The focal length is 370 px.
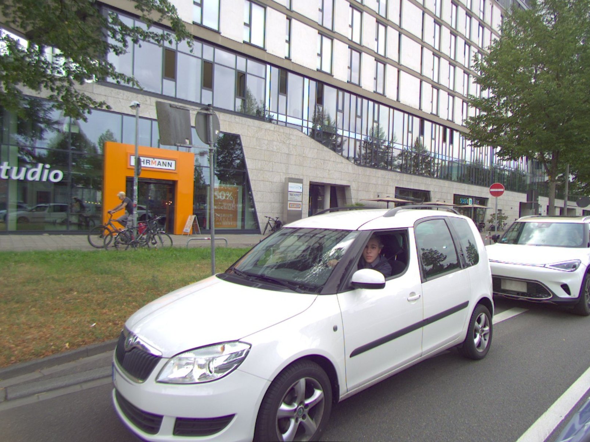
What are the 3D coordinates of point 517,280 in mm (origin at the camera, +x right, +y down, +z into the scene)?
(3721, 955, 6006)

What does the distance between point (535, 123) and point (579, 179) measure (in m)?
14.0

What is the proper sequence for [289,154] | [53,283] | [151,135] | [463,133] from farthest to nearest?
[289,154] → [463,133] → [151,135] → [53,283]

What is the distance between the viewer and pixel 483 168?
40.3m

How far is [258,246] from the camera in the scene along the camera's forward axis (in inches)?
145

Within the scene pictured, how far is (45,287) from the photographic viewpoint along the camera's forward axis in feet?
20.3

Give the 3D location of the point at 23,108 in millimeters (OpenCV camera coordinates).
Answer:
(-5713, -2287, 7887)

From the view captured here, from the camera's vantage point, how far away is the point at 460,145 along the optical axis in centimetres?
3698

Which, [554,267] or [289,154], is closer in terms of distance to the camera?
[554,267]

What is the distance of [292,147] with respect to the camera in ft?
75.8

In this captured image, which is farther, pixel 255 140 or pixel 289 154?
pixel 289 154

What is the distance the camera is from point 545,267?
5.74m

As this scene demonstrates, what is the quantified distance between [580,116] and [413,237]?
15.8 m

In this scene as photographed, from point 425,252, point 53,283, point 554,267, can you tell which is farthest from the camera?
point 53,283

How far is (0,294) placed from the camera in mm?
5679

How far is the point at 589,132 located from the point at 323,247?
14.4m

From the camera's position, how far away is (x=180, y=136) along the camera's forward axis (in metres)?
5.45

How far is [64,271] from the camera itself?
25.2 ft

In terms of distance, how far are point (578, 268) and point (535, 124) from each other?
1052 centimetres

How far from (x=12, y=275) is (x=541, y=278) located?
9.48m

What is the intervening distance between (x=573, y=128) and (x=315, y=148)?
560 inches

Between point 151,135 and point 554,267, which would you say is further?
point 151,135

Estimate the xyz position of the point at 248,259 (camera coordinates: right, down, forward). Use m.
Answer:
(-0.47, 0.38, 3.74)
